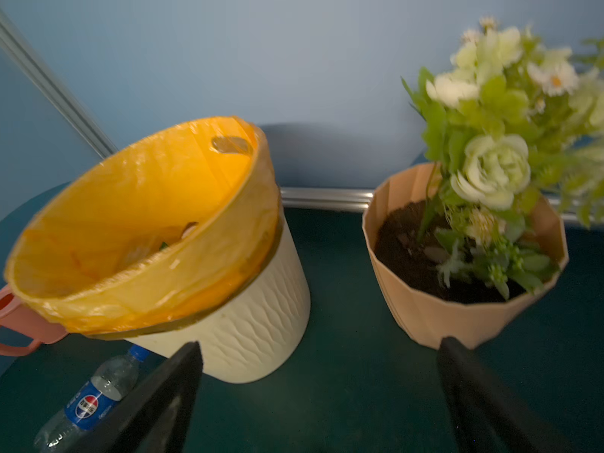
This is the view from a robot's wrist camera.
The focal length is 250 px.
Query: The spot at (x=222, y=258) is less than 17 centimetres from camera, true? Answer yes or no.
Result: no
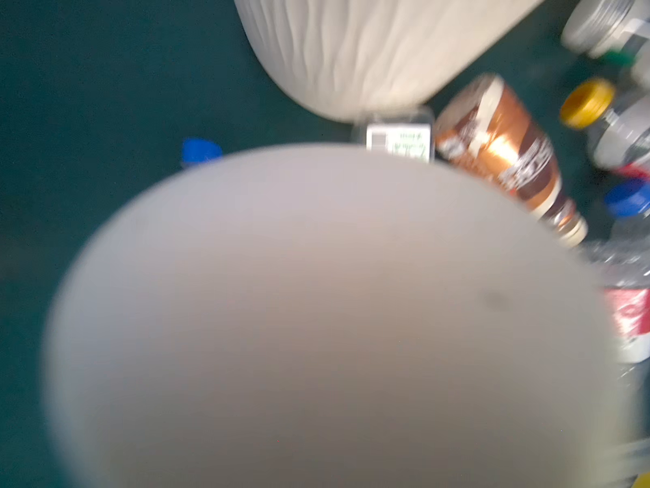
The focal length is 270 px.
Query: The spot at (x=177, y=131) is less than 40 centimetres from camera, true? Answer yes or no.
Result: yes
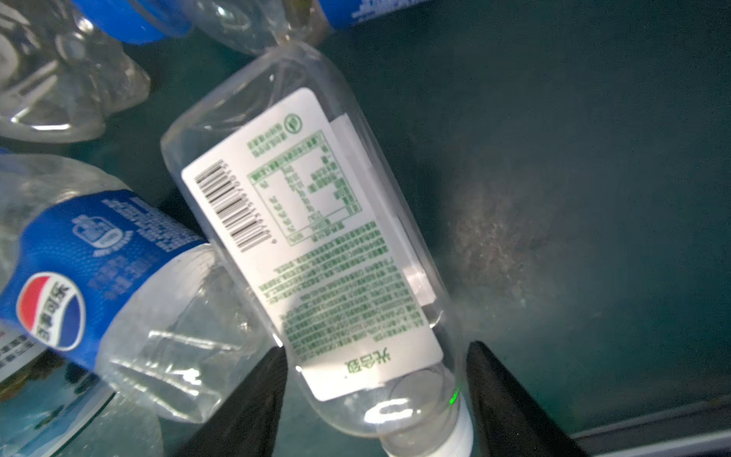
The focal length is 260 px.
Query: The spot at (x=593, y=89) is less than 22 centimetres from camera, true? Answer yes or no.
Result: yes
